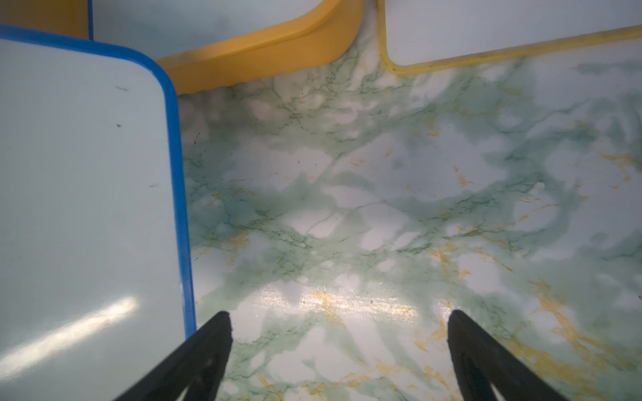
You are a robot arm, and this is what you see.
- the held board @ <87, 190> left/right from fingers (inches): left: 4.8
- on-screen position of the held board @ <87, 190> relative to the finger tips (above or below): above
